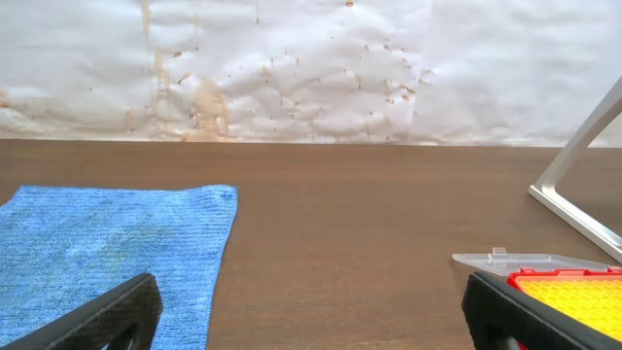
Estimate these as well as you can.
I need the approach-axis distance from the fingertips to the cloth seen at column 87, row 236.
The cloth seen at column 87, row 236: 0.199 metres.
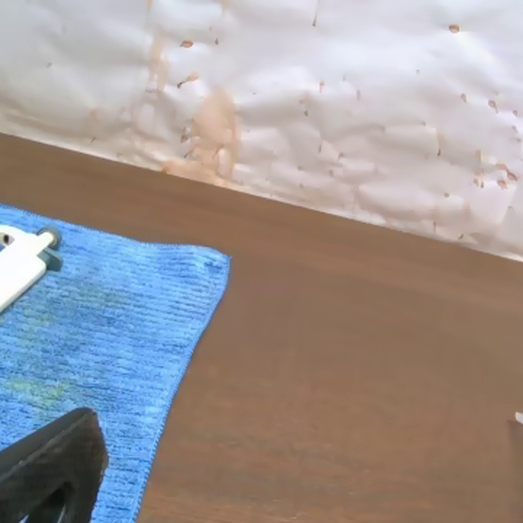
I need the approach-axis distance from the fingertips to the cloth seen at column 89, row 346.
The cloth seen at column 89, row 346: 0.179 metres.
